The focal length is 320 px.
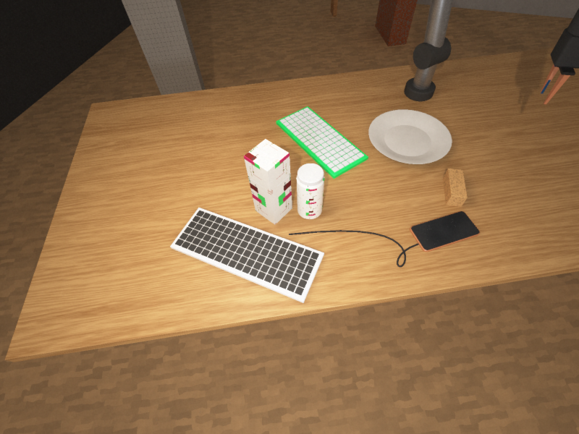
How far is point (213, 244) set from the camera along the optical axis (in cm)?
78.1

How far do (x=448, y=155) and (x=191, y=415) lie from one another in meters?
1.411

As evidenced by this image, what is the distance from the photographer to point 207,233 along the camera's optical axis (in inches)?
31.43

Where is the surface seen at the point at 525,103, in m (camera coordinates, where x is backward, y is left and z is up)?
(-1.062, -0.792, 0.383)

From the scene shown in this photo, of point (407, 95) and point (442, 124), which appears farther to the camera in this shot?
point (407, 95)

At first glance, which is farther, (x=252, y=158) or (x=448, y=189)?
(x=448, y=189)

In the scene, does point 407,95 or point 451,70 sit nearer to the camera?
point 407,95

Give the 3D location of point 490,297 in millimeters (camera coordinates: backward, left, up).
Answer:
(-1575, -1000, -402)

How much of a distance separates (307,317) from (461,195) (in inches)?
39.07

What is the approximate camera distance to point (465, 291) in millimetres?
1596

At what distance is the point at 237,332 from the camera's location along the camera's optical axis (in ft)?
5.005

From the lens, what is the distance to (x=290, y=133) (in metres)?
1.000

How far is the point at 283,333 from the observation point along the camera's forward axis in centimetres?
151.5

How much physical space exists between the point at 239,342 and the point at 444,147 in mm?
1202

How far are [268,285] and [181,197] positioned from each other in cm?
37.4

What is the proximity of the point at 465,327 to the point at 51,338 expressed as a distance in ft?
5.236

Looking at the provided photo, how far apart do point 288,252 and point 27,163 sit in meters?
2.425

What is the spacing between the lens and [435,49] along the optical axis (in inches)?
37.57

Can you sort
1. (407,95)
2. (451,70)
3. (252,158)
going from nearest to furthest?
(252,158), (407,95), (451,70)

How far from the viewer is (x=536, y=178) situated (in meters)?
0.878

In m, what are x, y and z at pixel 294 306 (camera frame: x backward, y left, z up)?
(-0.699, -0.010, -0.198)

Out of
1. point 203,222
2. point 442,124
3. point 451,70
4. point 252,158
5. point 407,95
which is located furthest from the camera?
point 451,70

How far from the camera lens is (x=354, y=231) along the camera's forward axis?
2.619 ft
